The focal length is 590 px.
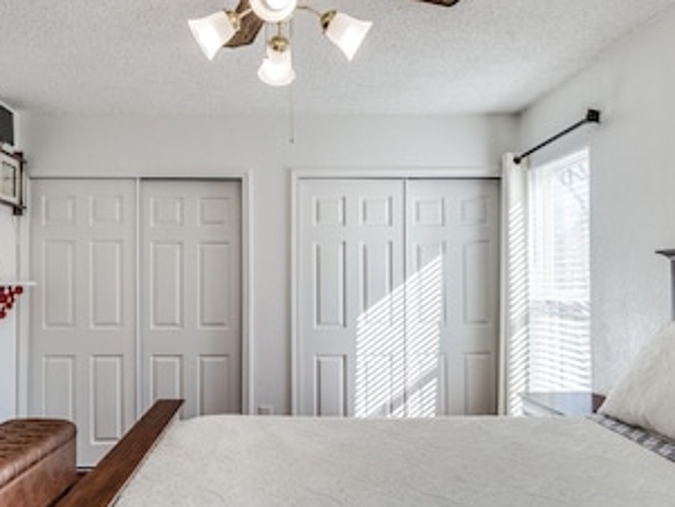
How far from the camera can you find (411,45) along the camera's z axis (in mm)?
2826

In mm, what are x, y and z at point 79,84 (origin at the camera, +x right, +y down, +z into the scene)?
(-1434, -924, 3222)

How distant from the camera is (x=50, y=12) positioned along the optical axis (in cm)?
236

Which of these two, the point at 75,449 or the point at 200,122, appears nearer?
the point at 75,449

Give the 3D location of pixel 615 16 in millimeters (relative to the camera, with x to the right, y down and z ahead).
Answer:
(1129, -960, 2597)

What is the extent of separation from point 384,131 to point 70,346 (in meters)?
2.53

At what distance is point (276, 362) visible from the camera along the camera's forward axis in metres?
3.85

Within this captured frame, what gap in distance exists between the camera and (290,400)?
12.6 ft

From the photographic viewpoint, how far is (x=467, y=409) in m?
3.99

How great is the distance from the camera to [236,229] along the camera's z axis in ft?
13.0

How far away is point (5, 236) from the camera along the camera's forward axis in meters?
3.52

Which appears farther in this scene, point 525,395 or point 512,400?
point 512,400

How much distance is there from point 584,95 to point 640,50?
1.56 ft

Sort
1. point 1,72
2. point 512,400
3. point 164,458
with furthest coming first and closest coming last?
point 512,400
point 1,72
point 164,458

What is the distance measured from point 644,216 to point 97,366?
10.7 ft

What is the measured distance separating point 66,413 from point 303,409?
1.57 metres

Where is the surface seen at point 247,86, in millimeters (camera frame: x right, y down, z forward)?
(-515, -919, 3331)

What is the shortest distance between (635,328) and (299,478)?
1868mm

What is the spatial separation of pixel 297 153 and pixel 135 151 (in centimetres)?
106

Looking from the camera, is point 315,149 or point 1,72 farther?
point 315,149

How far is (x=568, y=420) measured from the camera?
6.98 ft

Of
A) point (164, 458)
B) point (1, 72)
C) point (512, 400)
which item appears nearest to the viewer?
point (164, 458)

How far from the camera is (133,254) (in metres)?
3.87
